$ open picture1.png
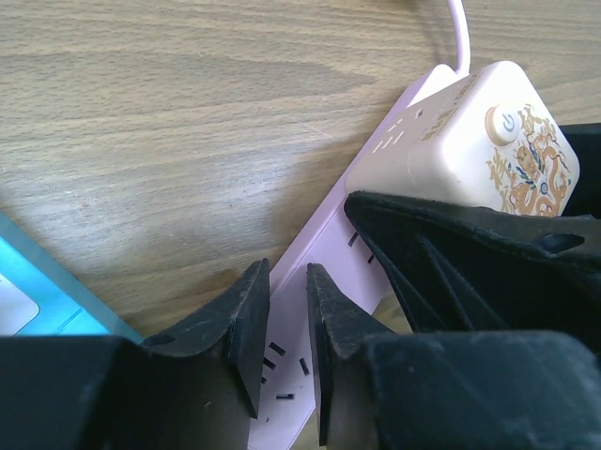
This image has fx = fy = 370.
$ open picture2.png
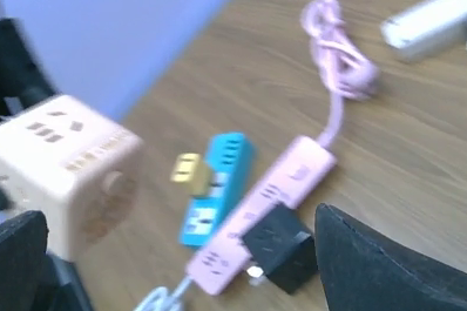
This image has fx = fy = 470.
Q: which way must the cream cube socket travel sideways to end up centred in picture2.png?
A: right
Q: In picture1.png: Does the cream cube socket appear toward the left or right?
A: right
